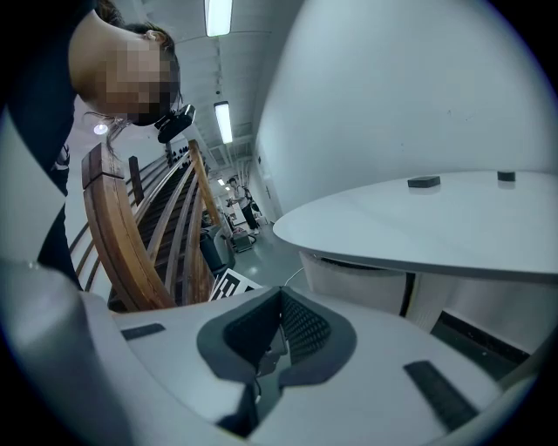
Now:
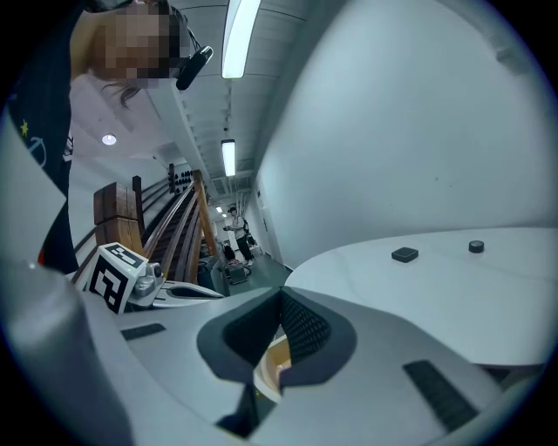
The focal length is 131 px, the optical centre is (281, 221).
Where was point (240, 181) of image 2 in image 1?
[239, 149]
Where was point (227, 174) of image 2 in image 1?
[225, 141]
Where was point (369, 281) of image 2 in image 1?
[384, 203]
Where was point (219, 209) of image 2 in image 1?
[221, 182]
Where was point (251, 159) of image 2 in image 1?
[249, 124]
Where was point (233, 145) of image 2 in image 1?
[226, 107]
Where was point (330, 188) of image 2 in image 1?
[333, 136]
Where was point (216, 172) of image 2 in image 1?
[213, 140]
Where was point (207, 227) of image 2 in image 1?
[208, 198]
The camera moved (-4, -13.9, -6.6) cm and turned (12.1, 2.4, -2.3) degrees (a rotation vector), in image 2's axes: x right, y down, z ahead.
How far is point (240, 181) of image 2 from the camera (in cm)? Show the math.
Match in image 1: (239, 149)
Lens distortion: too large to triangulate
Depth ≈ 361.4 cm
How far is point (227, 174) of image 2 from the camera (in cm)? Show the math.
Match in image 1: (225, 141)
Lens distortion: too large to triangulate
Depth ≈ 267.3 cm
